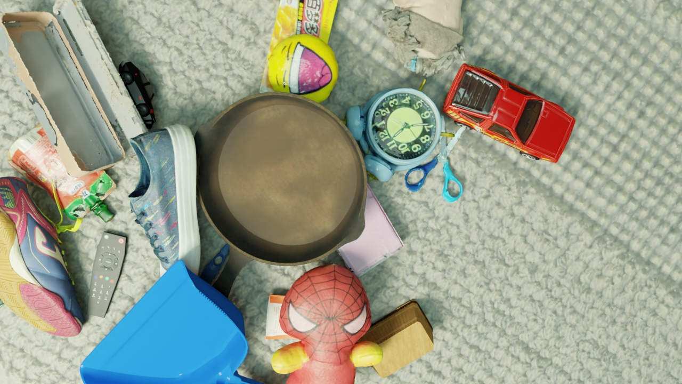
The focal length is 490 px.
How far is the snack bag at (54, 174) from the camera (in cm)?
67.0
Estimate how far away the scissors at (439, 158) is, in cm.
71.2
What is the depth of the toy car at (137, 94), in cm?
65.8
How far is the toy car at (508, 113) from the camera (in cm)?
68.9
